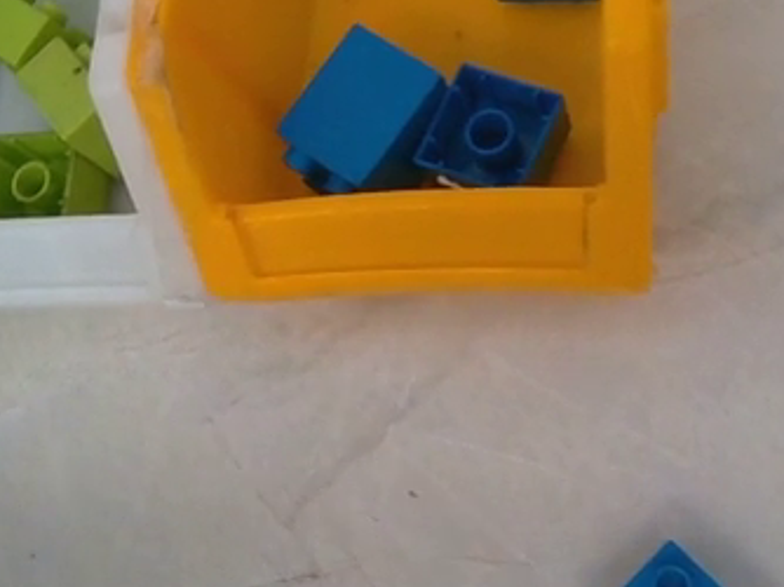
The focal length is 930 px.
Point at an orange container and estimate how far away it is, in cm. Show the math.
Location: (423, 240)
Edge pixels: (132, 45), (665, 45)
Size in the image = 665 - 132 = 533 px
Real size ~ 12.3 cm
Depth = focal length * real size / size in the image = 930 * 12.3 / 533 = 21.5 cm
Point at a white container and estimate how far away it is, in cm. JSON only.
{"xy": [1, 259], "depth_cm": 26.3}
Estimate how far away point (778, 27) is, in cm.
26.3
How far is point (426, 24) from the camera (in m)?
0.287
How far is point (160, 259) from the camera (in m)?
0.248
